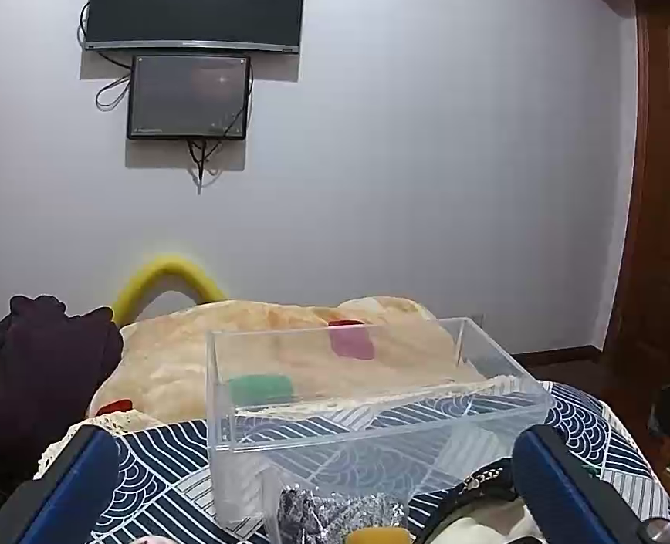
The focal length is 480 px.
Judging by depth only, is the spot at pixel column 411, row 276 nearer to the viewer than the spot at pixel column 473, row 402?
No

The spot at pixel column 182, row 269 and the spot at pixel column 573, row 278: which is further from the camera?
The spot at pixel column 573, row 278 is the more distant one.

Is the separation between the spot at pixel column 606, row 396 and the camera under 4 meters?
Yes

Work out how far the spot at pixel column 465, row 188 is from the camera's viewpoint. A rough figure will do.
About 1.8 meters from the camera.

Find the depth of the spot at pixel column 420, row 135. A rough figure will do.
Around 1.7 meters.

